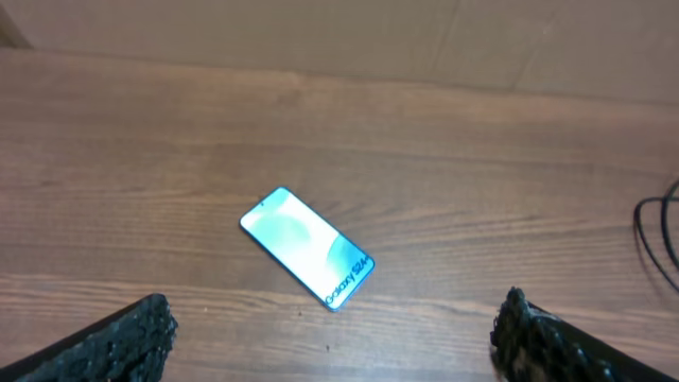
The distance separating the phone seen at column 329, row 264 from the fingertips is 30.4 cm.
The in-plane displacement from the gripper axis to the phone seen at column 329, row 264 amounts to 1.3 cm left and 17.7 cm down.
